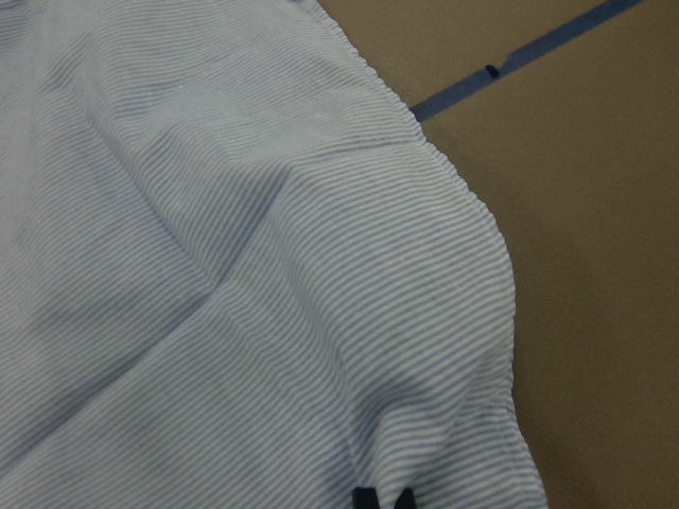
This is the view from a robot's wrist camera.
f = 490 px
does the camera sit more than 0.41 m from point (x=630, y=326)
No.
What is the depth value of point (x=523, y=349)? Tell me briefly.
Depth: 0.184 m.
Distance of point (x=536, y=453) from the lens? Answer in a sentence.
I'd say 0.170 m.
